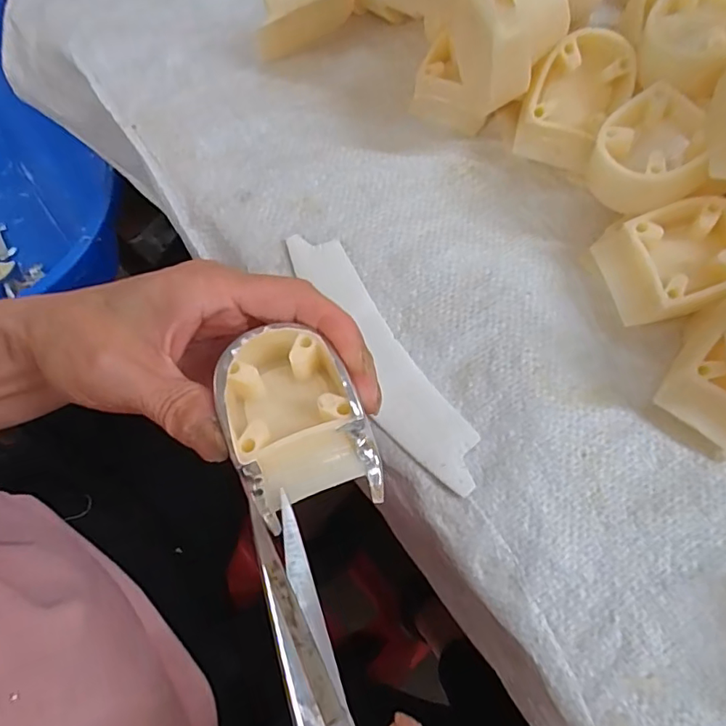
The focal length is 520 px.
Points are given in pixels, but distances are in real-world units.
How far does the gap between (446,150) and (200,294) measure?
0.18 metres

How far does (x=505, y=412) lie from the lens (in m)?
0.25

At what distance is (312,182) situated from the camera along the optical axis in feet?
0.99

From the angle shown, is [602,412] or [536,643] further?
[602,412]

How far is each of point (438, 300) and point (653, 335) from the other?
4.24 inches

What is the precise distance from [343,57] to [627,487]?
0.30 m

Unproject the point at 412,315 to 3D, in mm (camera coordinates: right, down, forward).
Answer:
(25, -25, 270)

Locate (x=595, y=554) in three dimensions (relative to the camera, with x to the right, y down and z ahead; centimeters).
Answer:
(10.1, 8.3, 22.7)

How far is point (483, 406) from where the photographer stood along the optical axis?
0.823 feet

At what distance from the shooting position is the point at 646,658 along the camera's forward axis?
21.2cm

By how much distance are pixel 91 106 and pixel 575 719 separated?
43.0cm

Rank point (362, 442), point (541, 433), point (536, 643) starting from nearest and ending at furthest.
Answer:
point (362, 442), point (536, 643), point (541, 433)

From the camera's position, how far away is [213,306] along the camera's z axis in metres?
0.19

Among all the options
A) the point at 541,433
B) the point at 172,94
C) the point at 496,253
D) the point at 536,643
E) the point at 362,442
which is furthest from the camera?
the point at 172,94

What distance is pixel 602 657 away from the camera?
0.702 feet

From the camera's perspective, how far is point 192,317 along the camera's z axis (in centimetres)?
19.1

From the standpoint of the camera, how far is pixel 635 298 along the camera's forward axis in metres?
0.24

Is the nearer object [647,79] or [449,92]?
[647,79]

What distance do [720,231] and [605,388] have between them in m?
0.09

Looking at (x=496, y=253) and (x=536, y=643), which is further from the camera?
(x=496, y=253)

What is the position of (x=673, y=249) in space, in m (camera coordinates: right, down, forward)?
(0.148, -0.054, 0.248)

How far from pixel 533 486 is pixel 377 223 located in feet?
0.52

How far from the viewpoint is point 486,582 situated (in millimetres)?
228
